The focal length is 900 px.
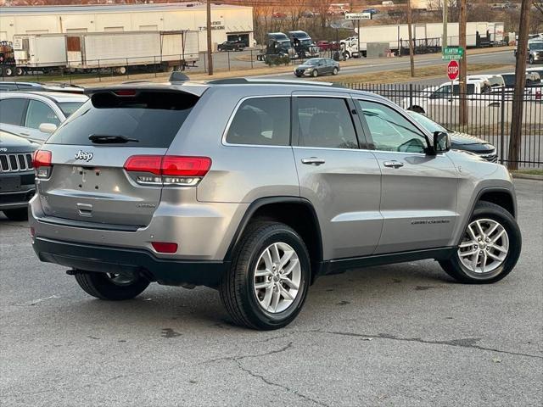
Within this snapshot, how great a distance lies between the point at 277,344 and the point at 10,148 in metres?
6.54

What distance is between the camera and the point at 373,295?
786 centimetres

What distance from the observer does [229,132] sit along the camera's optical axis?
20.6 feet

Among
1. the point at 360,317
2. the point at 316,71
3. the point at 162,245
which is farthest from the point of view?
the point at 316,71

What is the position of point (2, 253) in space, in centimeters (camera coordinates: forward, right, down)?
(979, -294, 54)

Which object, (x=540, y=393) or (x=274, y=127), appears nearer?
(x=540, y=393)

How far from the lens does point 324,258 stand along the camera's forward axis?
6.87 metres

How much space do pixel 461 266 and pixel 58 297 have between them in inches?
143

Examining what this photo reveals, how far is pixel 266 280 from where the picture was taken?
643 centimetres

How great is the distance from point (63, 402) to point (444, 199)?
406cm

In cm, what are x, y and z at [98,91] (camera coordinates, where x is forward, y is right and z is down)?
(662, -128, -83)

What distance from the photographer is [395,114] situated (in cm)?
768

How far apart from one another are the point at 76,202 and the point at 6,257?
11.7ft

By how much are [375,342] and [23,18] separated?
74.0 m

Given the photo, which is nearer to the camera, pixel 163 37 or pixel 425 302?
pixel 425 302

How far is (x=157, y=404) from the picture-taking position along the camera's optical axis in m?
4.93

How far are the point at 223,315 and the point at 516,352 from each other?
2219 mm

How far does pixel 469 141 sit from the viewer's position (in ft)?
53.7

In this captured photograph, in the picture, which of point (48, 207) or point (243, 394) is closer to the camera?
point (243, 394)

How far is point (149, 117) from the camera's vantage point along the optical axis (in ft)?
20.7

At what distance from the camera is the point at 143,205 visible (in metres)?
6.00

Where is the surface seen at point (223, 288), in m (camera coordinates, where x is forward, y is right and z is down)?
(6.26, -0.34, 0.60)

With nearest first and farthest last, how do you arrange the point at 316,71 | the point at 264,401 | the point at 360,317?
the point at 264,401 → the point at 360,317 → the point at 316,71
